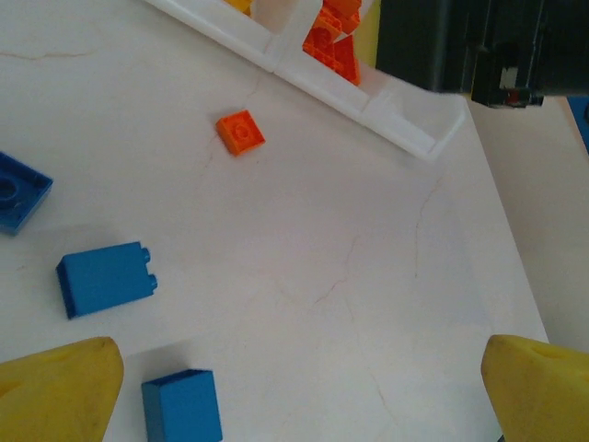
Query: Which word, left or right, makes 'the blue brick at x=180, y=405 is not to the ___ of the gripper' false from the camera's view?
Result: left
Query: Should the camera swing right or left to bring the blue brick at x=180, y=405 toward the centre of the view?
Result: left
